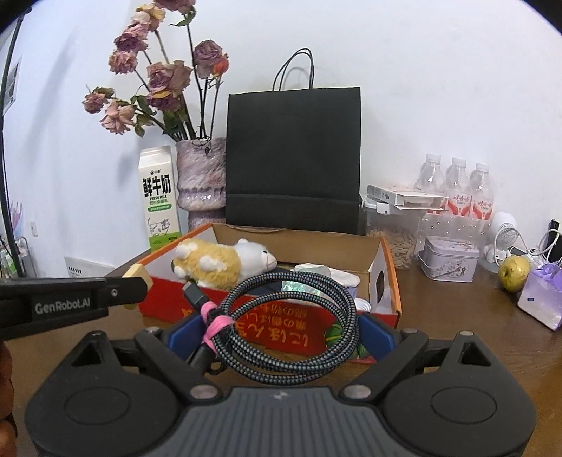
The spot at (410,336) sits 0.082 meters from the camera.
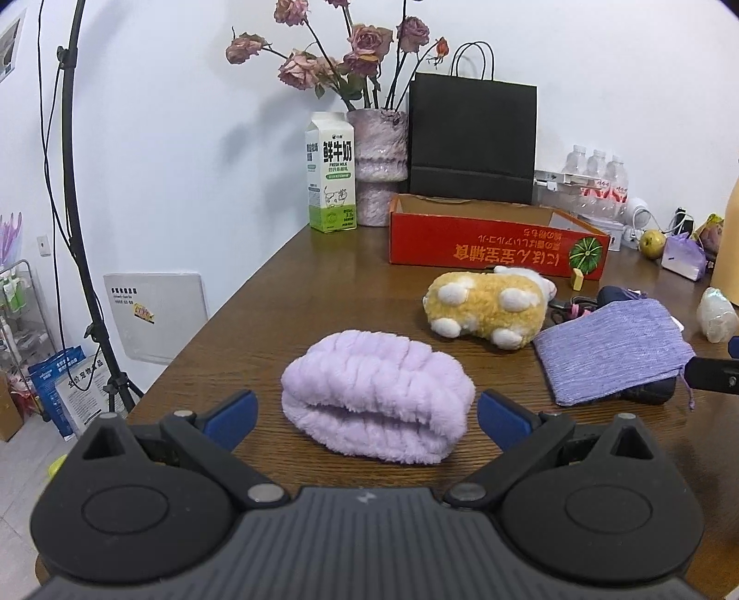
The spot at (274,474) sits 0.163 meters from the camera.
